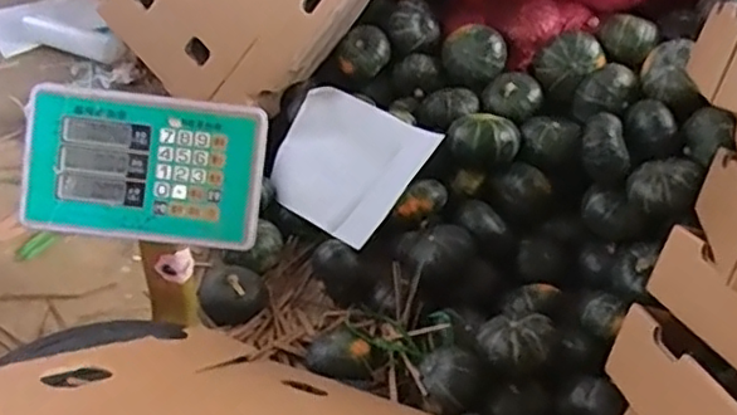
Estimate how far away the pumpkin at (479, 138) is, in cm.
112.5
